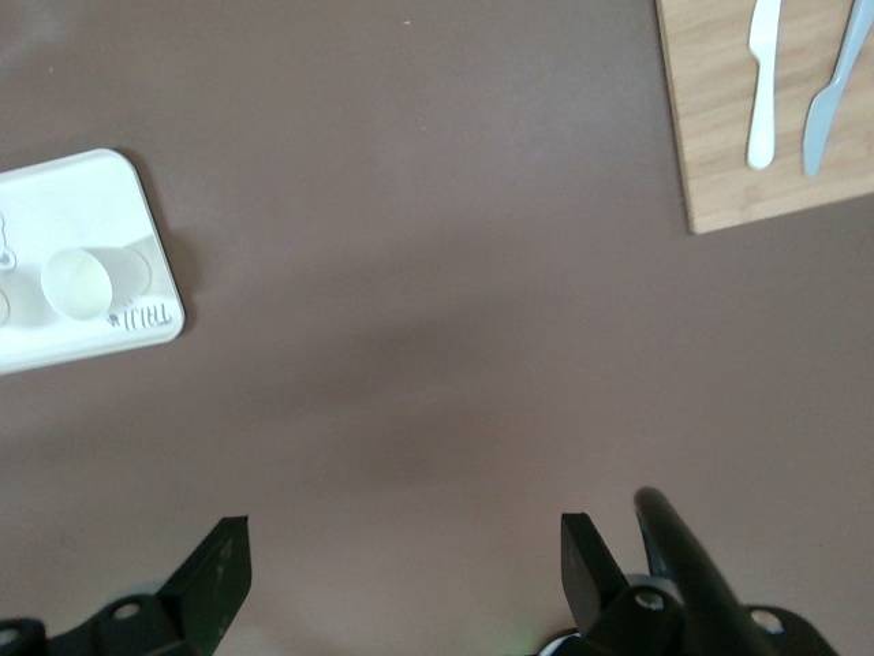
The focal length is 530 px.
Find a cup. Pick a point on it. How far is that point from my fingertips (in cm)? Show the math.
Where the fingertips would meet: at (405, 522), depth ≈ 16.4 cm
Cup: at (86, 280), depth ≈ 55.3 cm
Forward = object depth − fingertip depth = 55.3 − 16.4 = 38.9 cm
Right of the fingertips ≈ -36.2 cm
Down from the fingertips ≈ -11.2 cm
Total distance = √(forward² + right² + down²) = √(38.9² + (-36.2)² + (-11.2)²) = 54.3 cm
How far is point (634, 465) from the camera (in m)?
0.618
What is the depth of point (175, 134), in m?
0.562
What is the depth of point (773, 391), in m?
0.578
